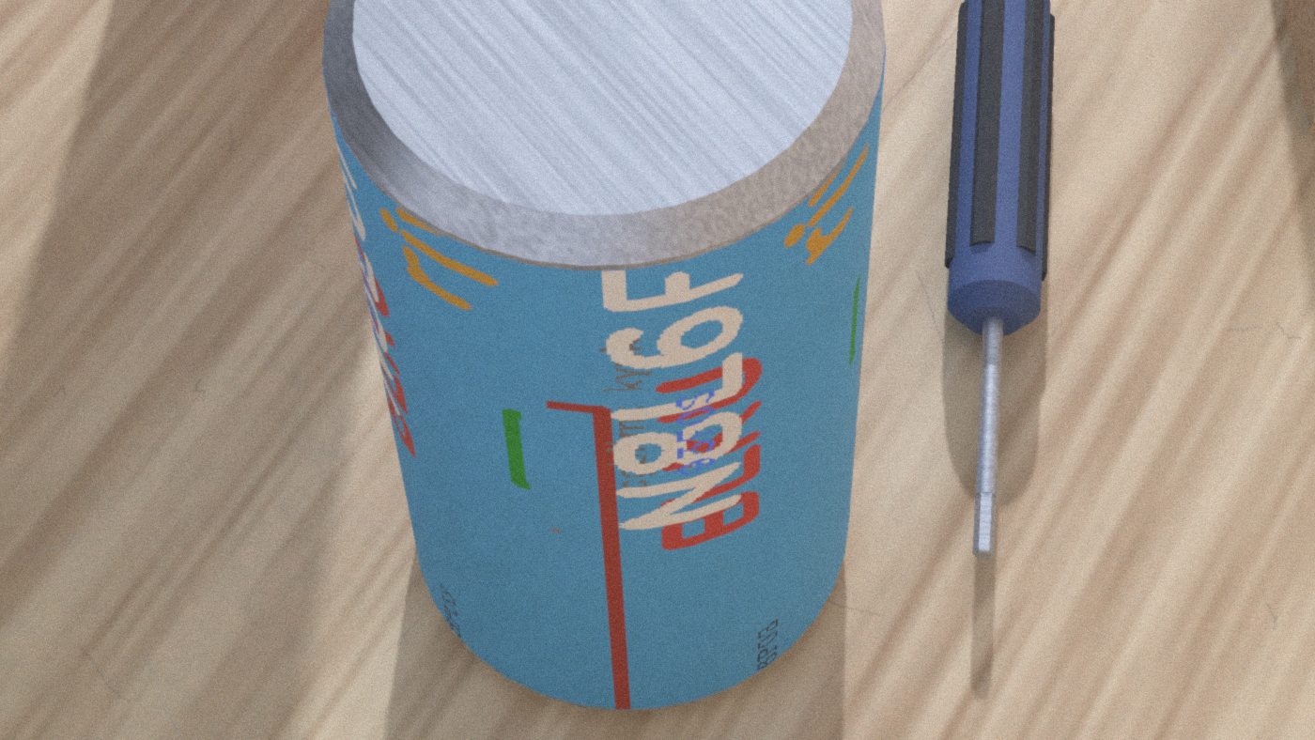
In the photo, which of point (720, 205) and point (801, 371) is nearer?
point (720, 205)

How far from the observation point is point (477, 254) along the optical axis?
0.305m

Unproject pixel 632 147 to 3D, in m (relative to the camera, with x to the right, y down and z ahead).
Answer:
(-0.003, -0.025, 0.305)

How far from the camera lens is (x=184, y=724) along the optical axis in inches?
15.83

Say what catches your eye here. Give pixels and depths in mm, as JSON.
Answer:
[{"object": "screwdriver", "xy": [998, 200], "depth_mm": 432}]

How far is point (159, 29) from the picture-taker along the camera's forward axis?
474mm

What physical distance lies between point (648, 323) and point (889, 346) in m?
0.130

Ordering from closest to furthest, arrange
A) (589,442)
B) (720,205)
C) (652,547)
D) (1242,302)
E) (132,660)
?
(720,205) → (589,442) → (652,547) → (132,660) → (1242,302)

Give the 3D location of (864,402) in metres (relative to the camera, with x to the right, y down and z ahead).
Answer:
(0.033, 0.005, 0.430)

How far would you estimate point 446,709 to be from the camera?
1.321ft

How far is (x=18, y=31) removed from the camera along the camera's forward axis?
474 millimetres

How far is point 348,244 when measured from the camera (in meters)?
0.448

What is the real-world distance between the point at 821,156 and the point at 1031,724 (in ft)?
0.410

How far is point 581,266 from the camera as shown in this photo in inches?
11.86

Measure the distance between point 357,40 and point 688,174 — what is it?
0.043m

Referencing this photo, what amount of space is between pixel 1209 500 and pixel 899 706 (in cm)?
6.0

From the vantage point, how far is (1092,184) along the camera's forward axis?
0.452 m

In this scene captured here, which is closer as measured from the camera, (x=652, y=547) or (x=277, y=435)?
(x=652, y=547)
